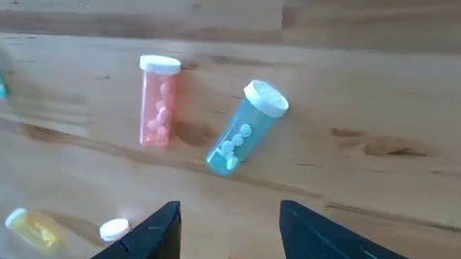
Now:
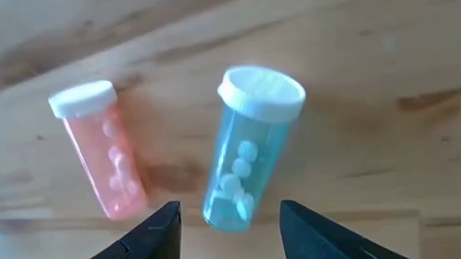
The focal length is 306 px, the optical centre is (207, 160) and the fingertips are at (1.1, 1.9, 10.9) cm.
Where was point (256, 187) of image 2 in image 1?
[241, 154]
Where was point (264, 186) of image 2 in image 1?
[245, 154]
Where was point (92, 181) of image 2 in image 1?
[142, 119]
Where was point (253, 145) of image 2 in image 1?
[250, 128]
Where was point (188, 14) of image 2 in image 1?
[243, 42]
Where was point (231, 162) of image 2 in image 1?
[233, 134]
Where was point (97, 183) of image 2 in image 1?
[144, 121]
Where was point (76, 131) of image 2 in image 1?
[148, 83]
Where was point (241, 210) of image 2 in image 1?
[228, 164]
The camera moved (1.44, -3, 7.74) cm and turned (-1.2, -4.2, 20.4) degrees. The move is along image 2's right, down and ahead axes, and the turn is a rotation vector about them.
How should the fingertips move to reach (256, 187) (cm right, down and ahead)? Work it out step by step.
In image 1: (241, 154)
Lens distortion: small
Without the rotation = (241, 154) rotated by (1.2, 4.2, -20.4) degrees = (258, 132)
Parallax in y = 132 - 187 = -55 px
Pixels from centre = 132 - 160 = -28 px
Depth = (focal length * move down - pixels from centre * move ahead) / parallax = (306 * (-3) - (-28) * 7.74) / (-55) = (-918 - (-216.72)) / (-55) = -701.28 / (-55) = 12.8 cm
Right of the camera = (x - centre x) * depth / focal length = (256 - 207) * 12.8 / 306 = 2.0 cm
Down from the camera = (y - centre y) * depth / focal length = (187 - 160) * 12.8 / 306 = 1.1 cm
Offset = (right, down, depth) - fingertips = (2.0, 1.1, 12.8) - (1.1, 1.9, 10.9) = (0.9, -0.8, 1.9) cm
Between the fingers? no
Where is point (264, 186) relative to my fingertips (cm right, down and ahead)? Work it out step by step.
In image 1: (245, 154)
Lens distortion: small
Without the rotation = (245, 154) rotated by (1.2, 4.2, -20.4) degrees = (262, 131)
Parallax in y = 131 - 186 = -55 px
Pixels from centre = 131 - 160 = -29 px
Depth = (focal length * move down - pixels from centre * move ahead) / parallax = (306 * (-3) - (-29) * 7.74) / (-55) = (-918 - (-224.46)) / (-55) = -693.54 / (-55) = 12.6 cm
Right of the camera = (x - centre x) * depth / focal length = (264 - 207) * 12.6 / 306 = 2.3 cm
Down from the camera = (y - centre y) * depth / focal length = (186 - 160) * 12.6 / 306 = 1.1 cm
Offset = (right, down, depth) - fingertips = (2.3, 1.1, 12.6) - (1.1, 1.9, 10.9) = (1.2, -0.8, 1.7) cm
Between the fingers? no
